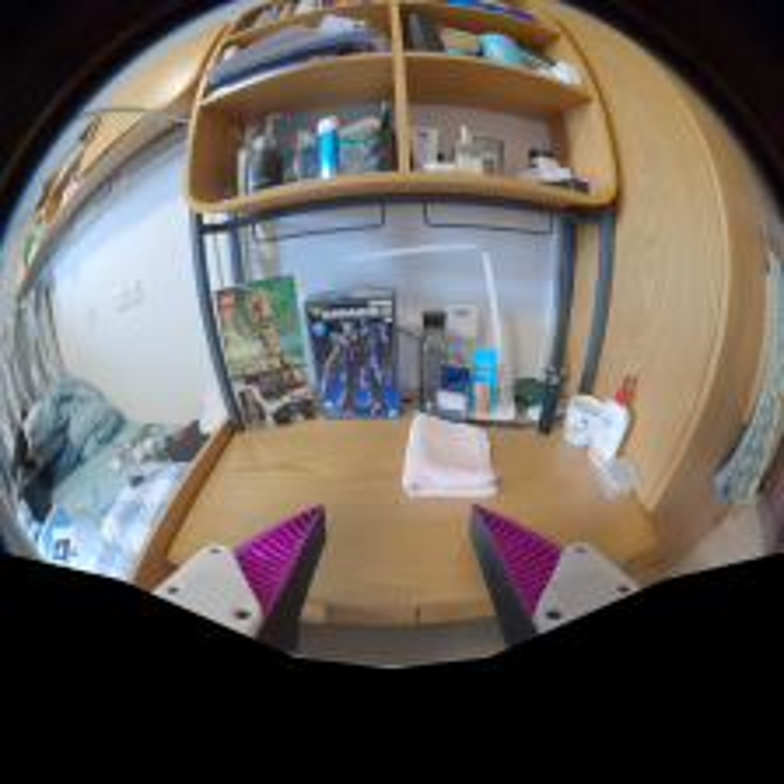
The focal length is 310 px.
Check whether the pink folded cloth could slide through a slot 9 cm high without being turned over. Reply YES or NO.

YES.

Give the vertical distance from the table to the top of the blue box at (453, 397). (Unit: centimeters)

13.8

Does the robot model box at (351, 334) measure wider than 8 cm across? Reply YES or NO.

YES.

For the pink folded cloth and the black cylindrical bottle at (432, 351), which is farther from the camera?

black cylindrical bottle

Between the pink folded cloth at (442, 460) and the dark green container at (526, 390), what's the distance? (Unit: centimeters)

38.4

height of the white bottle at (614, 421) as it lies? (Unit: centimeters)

18.0

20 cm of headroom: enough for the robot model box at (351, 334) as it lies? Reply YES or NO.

NO.

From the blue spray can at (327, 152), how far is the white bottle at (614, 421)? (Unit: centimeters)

74.0

